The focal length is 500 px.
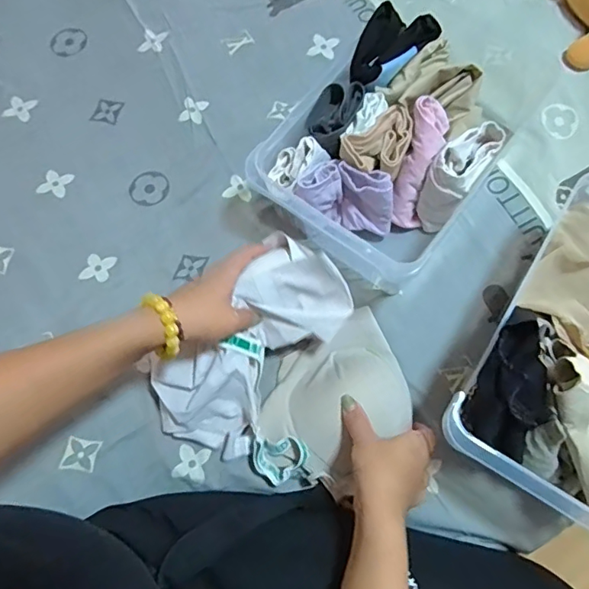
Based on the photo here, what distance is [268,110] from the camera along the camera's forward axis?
2.282 ft

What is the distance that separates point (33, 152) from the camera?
2.313 feet

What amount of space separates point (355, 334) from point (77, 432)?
336mm

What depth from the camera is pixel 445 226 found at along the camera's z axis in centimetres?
63.4

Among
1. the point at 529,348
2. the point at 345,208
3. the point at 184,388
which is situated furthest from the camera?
the point at 345,208

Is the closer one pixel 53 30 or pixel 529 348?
pixel 529 348

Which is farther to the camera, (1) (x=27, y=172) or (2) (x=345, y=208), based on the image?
(1) (x=27, y=172)

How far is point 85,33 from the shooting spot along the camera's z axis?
0.76 m

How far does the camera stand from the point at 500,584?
503 mm

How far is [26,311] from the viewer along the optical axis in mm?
636

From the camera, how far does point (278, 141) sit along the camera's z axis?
58.0 cm

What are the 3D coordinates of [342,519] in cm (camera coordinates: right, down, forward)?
(4.8, 22.6, 50.8)

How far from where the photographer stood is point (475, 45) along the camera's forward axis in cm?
70.5

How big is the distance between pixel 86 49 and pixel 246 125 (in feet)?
0.94

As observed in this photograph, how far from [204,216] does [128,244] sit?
0.351ft

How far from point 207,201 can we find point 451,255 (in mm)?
325

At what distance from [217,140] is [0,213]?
0.997 ft

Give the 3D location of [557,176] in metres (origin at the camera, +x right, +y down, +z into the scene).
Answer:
(0.344, -0.154, 0.659)

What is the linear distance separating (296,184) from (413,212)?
158mm

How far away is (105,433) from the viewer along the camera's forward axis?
56.7 cm

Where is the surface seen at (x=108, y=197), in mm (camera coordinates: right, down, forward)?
(-255, -133, 691)

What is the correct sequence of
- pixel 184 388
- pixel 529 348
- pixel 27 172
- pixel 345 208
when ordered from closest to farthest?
pixel 529 348 → pixel 184 388 → pixel 345 208 → pixel 27 172
